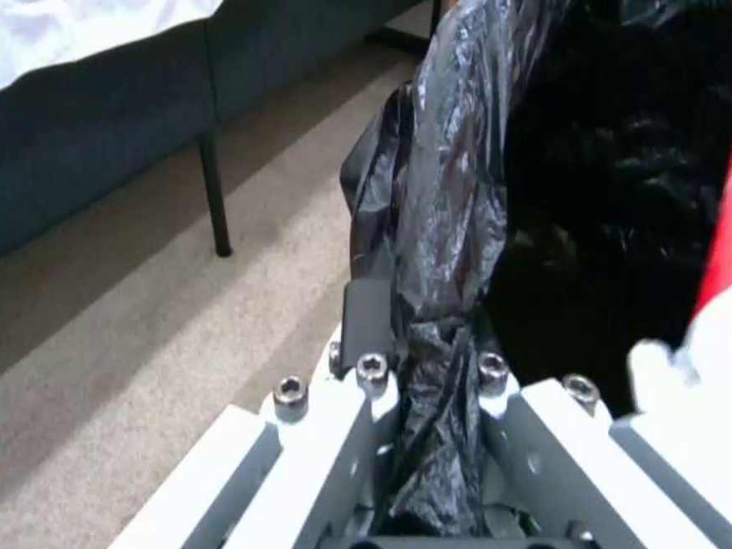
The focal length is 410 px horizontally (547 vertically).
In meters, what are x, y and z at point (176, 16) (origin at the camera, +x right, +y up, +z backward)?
(-0.209, 0.214, -0.442)

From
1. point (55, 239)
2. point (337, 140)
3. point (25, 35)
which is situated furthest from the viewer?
point (337, 140)

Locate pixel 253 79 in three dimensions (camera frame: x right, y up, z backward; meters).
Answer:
(-0.175, 0.228, -0.626)

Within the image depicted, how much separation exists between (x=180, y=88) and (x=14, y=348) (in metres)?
0.359

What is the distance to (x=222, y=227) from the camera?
687 millimetres

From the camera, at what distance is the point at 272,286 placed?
2.199ft

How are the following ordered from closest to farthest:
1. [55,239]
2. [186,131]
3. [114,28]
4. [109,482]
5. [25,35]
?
1. [25,35]
2. [114,28]
3. [109,482]
4. [186,131]
5. [55,239]

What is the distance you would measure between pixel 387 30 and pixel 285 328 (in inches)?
43.07

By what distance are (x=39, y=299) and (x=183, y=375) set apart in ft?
0.870

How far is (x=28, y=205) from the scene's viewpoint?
403 mm

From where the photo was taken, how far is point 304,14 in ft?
2.245

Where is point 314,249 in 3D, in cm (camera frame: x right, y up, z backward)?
(-9.5, 3.5, -74.0)

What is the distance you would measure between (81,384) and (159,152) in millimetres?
252

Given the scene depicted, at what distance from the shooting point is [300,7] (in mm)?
668

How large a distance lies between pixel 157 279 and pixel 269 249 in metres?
0.184

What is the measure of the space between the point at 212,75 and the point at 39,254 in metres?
0.394

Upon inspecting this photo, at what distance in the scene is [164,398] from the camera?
528 mm

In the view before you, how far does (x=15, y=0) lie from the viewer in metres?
0.322

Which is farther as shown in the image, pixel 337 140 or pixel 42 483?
pixel 337 140

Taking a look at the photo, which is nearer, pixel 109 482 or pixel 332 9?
pixel 109 482

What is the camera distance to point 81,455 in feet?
1.555

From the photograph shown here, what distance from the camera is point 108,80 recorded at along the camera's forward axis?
0.430m
